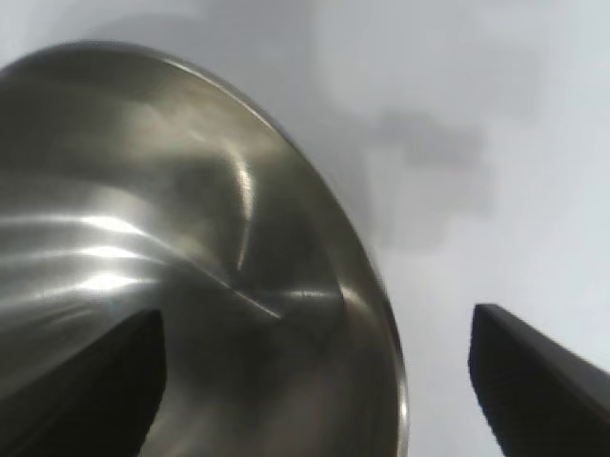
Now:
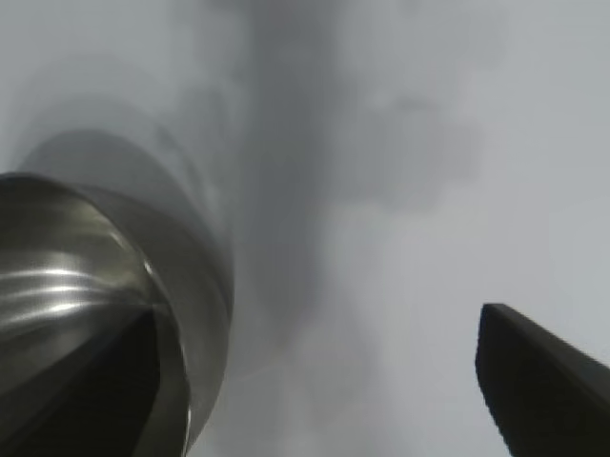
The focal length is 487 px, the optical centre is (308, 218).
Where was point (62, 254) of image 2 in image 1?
[121, 201]
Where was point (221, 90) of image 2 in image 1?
out of view
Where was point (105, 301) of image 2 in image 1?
[172, 277]
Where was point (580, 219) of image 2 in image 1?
out of view
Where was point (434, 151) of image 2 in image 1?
out of view
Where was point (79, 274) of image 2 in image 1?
[140, 233]
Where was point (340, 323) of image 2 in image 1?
hidden
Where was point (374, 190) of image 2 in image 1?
out of view
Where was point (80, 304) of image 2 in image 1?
[135, 276]
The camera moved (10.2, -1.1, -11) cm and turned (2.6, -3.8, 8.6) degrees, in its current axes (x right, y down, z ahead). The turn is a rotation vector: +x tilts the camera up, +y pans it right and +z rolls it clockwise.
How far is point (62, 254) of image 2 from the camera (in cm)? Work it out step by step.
In image 1: (121, 201)
Lens distortion: small
With the camera's turn undone = (121, 201) rotated by (-2.6, 3.8, -8.6) degrees = (158, 248)
Disparity in x = 158 - 62 = 96 px
Pixels from centre = 158 - 308 = -150 px
Depth = (focal length * move right - pixels from centre * move ahead) / disparity = (487 * 10.2 - (-150) * (-11)) / 96 = (4967.4 - 1650) / 96 = 3317.4 / 96 = 34.6 cm
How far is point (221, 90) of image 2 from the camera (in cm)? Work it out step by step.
In image 1: out of view, so can't triangulate
Depth by eye: about 32.7 cm
